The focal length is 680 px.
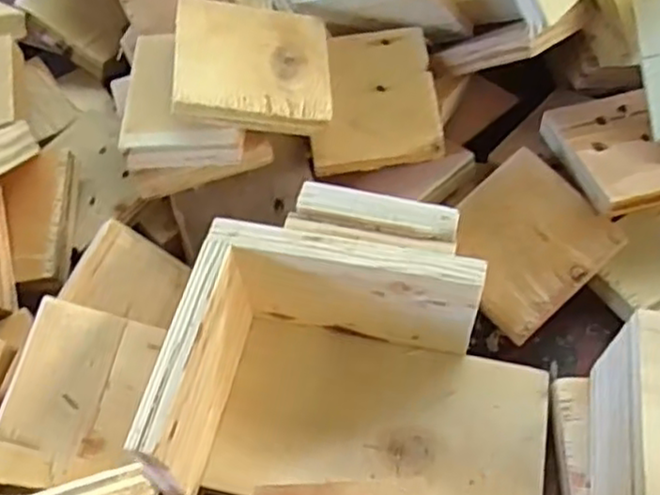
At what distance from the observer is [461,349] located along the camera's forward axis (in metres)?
0.388

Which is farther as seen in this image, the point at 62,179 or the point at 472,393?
the point at 62,179

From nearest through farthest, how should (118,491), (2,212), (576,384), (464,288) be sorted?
(118,491) < (464,288) < (576,384) < (2,212)

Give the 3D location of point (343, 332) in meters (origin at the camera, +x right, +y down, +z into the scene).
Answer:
(0.008, 0.050, 0.407)

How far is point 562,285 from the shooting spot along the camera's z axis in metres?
0.397

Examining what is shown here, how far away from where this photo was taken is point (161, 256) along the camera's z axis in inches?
16.01

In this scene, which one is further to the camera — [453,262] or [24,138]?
[24,138]

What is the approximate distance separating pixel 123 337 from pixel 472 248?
20.6 cm

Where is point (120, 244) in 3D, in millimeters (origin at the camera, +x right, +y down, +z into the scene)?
(-119, -2, 390)

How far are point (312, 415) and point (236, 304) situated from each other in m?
0.075

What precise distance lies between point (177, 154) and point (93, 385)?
0.137 m

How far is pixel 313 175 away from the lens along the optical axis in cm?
44.1

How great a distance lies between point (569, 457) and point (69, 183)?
1.107 ft

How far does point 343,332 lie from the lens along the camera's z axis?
40.6cm

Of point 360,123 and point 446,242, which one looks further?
point 360,123

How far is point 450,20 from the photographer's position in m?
0.444

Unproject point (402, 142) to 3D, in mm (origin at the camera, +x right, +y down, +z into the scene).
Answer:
(46, -66, 435)

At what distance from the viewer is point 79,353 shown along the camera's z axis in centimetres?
35.0

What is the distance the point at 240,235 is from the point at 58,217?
0.444 ft

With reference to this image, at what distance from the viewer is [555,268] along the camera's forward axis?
0.400m

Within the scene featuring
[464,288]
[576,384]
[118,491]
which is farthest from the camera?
[576,384]

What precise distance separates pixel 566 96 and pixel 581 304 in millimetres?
159

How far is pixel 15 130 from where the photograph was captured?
0.421 meters
